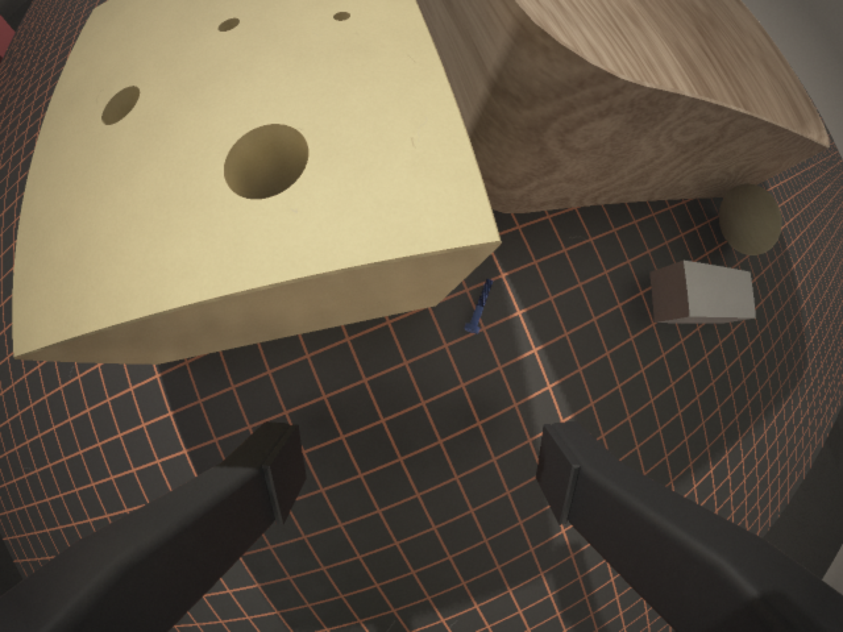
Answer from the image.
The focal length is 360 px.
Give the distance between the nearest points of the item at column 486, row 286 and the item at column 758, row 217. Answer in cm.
15.1
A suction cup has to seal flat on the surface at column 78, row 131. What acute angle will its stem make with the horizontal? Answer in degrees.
90
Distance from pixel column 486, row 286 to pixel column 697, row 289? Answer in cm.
9.8
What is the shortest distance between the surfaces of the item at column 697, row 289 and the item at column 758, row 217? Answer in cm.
1.8
